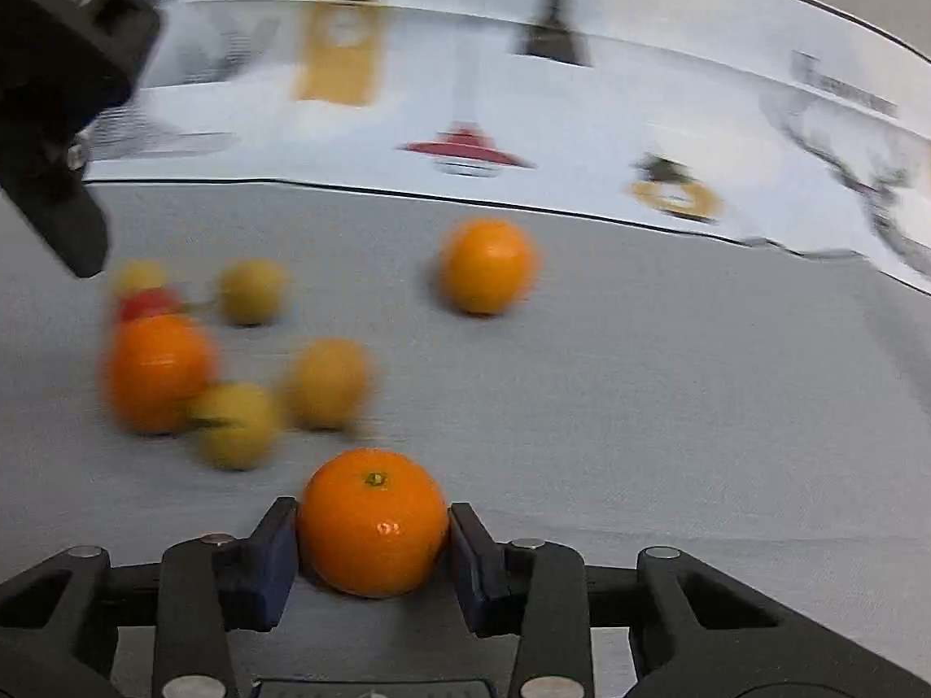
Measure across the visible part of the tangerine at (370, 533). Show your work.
Real size ≈ 3.3 cm
Edges: (360, 597), (384, 450)
Size in pixels = sqrt((384 - 360)^2 + (597 - 450)^2) = 149 px
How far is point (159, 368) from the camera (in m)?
0.178
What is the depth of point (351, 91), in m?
0.419
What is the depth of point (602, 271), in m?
0.273
